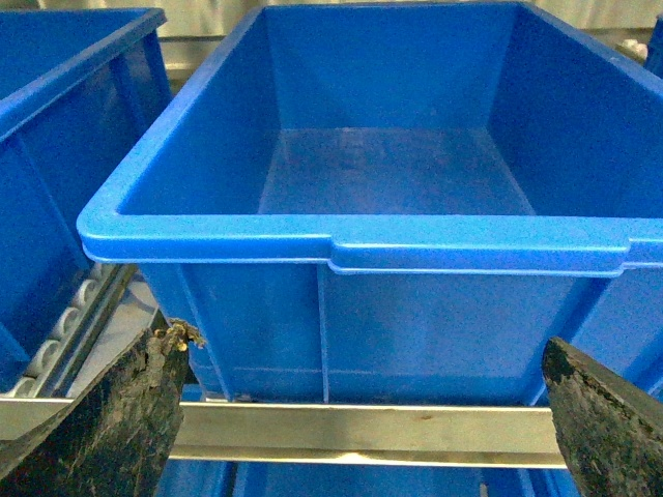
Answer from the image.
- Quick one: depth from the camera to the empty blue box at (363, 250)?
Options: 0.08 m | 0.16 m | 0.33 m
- 0.16 m
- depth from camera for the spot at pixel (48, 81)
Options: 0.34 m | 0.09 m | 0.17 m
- 0.34 m
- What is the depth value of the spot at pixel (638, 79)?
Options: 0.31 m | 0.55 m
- 0.31 m
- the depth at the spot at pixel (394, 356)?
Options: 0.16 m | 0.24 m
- 0.24 m
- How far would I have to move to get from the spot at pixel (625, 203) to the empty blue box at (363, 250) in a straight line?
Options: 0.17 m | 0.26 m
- 0.26 m
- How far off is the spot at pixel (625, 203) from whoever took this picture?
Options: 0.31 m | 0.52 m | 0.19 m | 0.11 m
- 0.31 m
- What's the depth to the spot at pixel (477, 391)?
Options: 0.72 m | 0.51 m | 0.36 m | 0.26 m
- 0.26 m
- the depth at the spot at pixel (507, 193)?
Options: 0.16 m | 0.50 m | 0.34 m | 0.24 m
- 0.50 m
